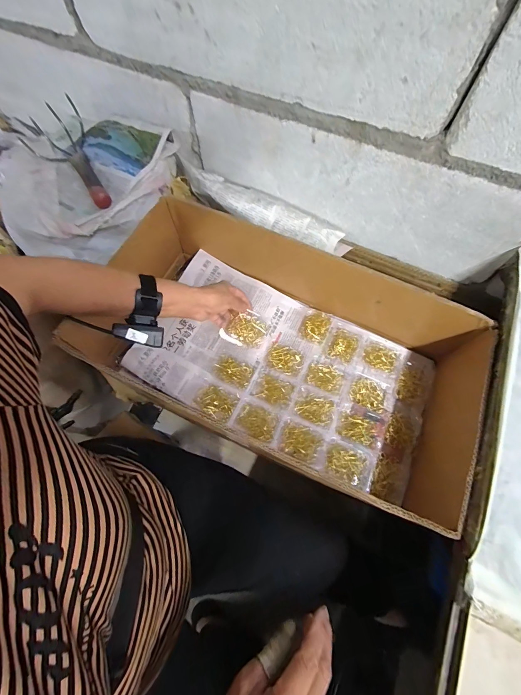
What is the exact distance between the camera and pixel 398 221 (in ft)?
1.73

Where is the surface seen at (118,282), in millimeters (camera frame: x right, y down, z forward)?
(-182, -83, 375)

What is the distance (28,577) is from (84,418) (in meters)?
0.99

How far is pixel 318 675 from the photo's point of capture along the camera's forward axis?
246mm

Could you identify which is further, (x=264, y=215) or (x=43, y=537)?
(x=264, y=215)

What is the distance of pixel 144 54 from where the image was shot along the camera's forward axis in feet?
1.57

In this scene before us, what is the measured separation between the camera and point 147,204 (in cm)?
51.1

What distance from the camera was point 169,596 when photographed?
0.37 meters

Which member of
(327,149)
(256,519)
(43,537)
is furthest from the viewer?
(256,519)

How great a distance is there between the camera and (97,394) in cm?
105.6

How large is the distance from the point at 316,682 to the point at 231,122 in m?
0.73

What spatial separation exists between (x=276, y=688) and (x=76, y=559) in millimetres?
191

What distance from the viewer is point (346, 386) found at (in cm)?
55.5

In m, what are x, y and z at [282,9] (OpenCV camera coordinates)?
(0.028, -0.418, 0.363)

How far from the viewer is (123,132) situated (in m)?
0.54

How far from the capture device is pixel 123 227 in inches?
20.14

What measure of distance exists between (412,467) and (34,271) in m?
0.62

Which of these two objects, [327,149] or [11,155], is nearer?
[327,149]

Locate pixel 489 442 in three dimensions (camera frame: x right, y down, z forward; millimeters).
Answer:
(295, 122, 378)

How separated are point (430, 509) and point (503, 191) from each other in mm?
479

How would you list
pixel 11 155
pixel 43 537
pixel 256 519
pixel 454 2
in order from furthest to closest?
pixel 11 155
pixel 256 519
pixel 454 2
pixel 43 537

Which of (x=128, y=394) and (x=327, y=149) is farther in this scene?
(x=128, y=394)

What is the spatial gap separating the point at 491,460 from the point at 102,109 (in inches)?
36.54
